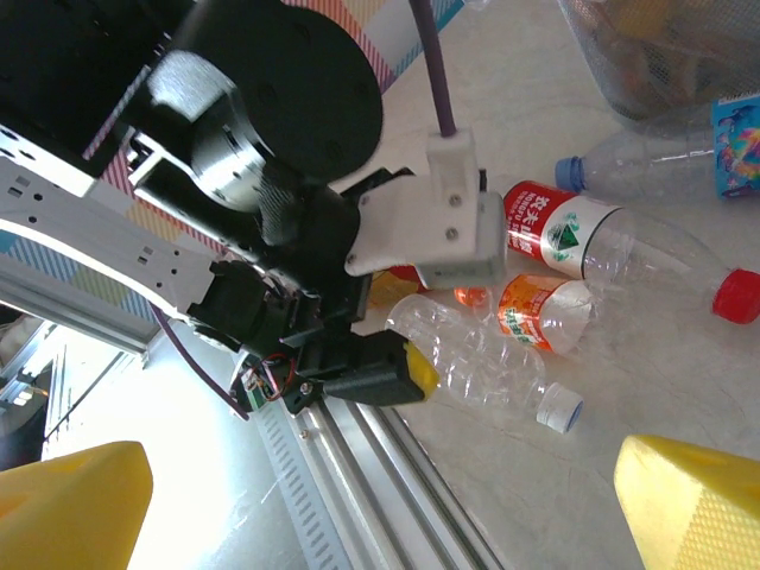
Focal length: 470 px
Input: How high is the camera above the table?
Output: 35.6 cm
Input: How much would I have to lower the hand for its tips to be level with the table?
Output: 27.7 cm
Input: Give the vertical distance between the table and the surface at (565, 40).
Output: 0.0 cm
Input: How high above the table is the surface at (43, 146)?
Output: 34.0 cm
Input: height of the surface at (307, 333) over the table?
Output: 19.7 cm
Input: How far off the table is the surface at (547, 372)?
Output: 0.0 cm
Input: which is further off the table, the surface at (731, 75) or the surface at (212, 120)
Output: the surface at (212, 120)
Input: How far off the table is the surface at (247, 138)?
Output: 30.7 cm
